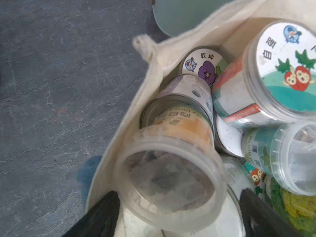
the radish-print lid jar seen at column 293, row 70 offset from gripper (L/R) - Right: 9.4 cm.
Aim at the radish-print lid jar seen at column 293, row 70 image vertical direction - Up.
the radish-print lid jar seen at column 293, row 70 approach depth from the gripper tips - 6.1 cm.
